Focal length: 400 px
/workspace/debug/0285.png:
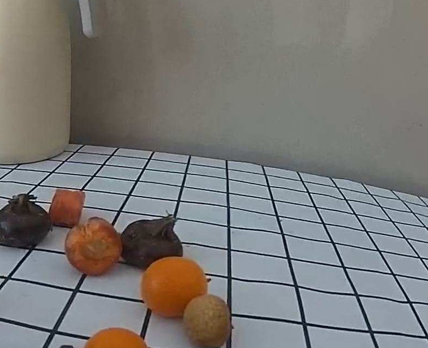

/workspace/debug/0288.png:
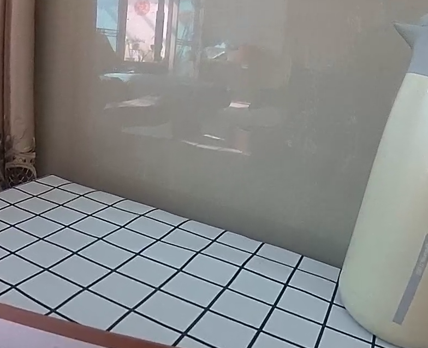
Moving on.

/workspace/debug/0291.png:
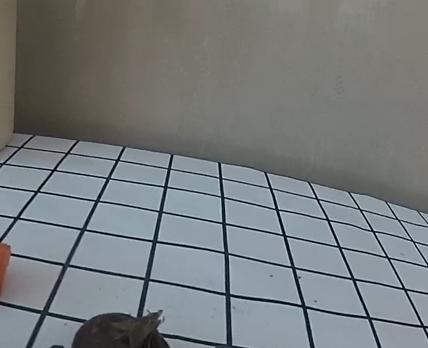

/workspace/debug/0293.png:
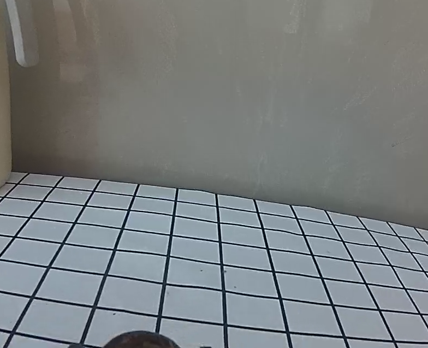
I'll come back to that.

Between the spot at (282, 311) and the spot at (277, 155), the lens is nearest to the spot at (282, 311).
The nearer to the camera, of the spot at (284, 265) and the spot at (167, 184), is the spot at (284, 265).
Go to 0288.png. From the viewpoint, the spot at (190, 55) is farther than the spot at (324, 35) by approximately 69 mm.
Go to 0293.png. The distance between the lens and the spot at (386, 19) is 462 mm.
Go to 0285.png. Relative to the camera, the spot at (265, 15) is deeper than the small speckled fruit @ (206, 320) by 316 mm.
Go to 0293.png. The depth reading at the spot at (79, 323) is 251 mm.
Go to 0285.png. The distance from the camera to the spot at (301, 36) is 515 mm.
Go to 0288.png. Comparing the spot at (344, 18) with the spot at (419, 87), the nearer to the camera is the spot at (419, 87).
